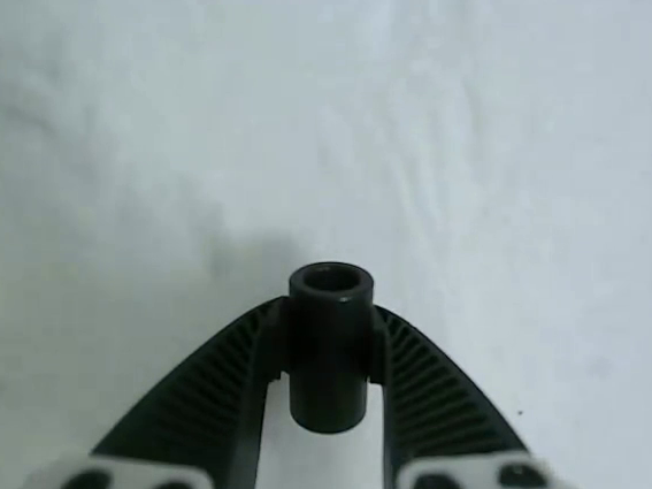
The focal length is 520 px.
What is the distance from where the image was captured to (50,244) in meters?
0.139

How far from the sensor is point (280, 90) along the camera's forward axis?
5.58 inches

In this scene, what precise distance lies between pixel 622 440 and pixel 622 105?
9.4 cm

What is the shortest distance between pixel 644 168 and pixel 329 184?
0.089 m

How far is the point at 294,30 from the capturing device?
0.467 ft

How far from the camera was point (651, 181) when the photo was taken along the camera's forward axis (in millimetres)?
144

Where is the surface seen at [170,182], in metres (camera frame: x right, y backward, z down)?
(-0.041, -0.140, -0.017)

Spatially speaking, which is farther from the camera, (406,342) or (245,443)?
(406,342)

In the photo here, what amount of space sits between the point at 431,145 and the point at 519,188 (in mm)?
27

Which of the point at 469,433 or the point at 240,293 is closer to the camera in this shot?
the point at 469,433

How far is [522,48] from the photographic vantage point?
144 mm

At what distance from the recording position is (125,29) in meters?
0.141

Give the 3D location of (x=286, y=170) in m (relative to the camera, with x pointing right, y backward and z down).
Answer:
(-0.011, -0.141, -0.020)

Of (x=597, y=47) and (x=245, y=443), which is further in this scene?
(x=597, y=47)

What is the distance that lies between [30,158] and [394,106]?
0.320 feet

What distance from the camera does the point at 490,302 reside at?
14.2 centimetres

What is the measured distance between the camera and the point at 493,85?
5.65 inches

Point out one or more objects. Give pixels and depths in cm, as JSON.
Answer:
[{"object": "black sleeve", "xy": [332, 349], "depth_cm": 11.8}]
